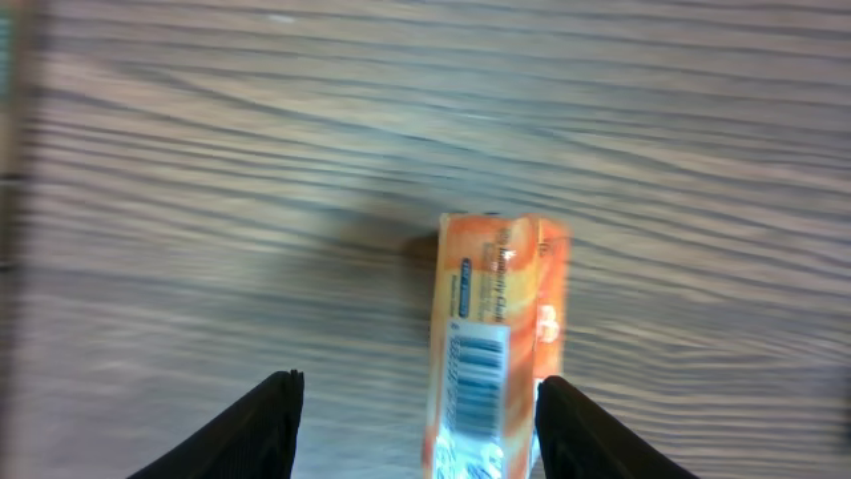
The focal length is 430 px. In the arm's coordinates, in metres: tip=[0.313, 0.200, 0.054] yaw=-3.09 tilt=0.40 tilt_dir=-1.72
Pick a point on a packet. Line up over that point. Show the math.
Packet: at (497, 310)
Where the gripper would land: (408, 326)
Offset right in the image ≈ 0.017 m
Offset up in the image ≈ 0.018 m
Image right, in the arm's axes = (cos(yaw), sin(yaw)) = (cos(-3.09), sin(-3.09)) = (-0.999, -0.052)
Image up, in the arm's axes = (-sin(yaw), cos(yaw)) = (0.052, -0.999)
Move = offset right × image right + offset up × image up = 0.017 × (-0.999, -0.052) + 0.018 × (0.052, -0.999) = (-0.016, -0.019) m
New position = tip + move = (0.313, 0.200) + (-0.016, -0.019) = (0.297, 0.181) m
Distance to move = √((-0.016)² + (-0.019)²) = 0.025 m
Lined up already (within 0.02 m)? 0.025 ≥ 0.02, so no
